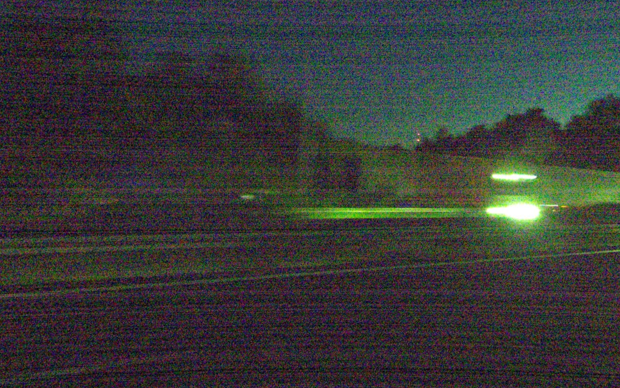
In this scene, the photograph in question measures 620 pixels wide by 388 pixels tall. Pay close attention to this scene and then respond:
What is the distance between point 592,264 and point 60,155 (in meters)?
30.1

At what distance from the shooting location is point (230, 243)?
10826mm

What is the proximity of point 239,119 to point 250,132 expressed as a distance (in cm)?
211

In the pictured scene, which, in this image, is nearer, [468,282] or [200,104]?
[468,282]

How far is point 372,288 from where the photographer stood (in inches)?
309

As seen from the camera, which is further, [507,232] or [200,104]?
[200,104]

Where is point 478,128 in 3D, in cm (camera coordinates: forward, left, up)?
(7103, -2656, 982)

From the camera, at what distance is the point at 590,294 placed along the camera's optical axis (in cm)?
726

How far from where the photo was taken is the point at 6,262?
8555mm

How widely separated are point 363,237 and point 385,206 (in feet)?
79.3

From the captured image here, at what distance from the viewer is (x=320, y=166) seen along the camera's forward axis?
40177mm

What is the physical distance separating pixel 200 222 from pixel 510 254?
857cm

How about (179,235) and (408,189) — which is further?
(408,189)

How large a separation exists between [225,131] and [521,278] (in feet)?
97.8

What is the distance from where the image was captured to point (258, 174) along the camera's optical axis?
36229 millimetres

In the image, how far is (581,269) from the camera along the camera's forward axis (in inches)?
395

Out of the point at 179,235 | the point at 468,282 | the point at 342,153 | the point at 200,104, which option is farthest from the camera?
the point at 342,153

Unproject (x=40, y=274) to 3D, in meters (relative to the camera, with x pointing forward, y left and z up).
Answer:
(8.64, 4.77, -1.38)

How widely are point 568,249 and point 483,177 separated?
121 ft

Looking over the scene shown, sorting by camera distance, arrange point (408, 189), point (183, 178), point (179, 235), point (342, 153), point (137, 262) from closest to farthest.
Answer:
point (137, 262) → point (179, 235) → point (183, 178) → point (342, 153) → point (408, 189)

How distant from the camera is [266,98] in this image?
35.9 meters

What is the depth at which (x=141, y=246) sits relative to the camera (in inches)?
395

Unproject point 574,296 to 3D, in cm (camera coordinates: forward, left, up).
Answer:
(703, -420, -157)
